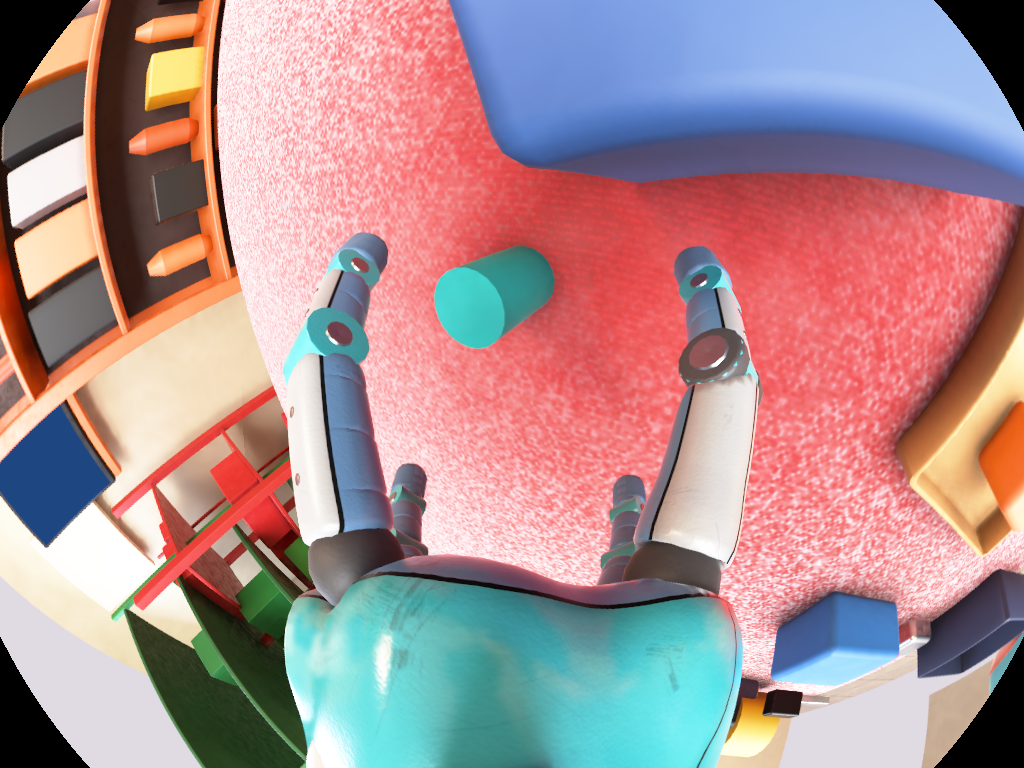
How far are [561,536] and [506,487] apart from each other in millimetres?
67

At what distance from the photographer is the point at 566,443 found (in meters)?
0.219

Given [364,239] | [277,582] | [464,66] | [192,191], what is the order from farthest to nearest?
[277,582] > [192,191] > [464,66] > [364,239]

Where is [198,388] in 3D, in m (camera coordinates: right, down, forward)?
(-2.125, 0.031, 1.648)

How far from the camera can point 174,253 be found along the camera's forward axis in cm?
80.3

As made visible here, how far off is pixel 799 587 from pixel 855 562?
5.3cm

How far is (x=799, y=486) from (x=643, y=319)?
0.455ft

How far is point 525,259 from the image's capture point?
15.1cm

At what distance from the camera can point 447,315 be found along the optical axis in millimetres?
146

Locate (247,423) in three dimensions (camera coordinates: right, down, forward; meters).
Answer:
(-2.024, 0.302, 2.080)

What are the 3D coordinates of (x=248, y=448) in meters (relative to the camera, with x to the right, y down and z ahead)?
(-2.074, 0.508, 2.122)

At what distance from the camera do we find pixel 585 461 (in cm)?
21.9

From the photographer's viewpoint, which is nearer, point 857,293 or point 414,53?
point 857,293

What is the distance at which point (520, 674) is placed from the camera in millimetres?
23

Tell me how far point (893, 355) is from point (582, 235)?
0.167m

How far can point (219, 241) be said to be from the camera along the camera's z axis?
3.010 ft

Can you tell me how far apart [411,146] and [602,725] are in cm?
23.2

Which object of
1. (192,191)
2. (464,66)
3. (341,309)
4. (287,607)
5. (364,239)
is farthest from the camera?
(287,607)

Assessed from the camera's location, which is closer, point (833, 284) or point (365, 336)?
point (365, 336)

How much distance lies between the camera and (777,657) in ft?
0.558

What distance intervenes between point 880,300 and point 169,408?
109.60 inches

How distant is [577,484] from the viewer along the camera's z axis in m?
0.234

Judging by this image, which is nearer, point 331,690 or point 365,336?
point 331,690
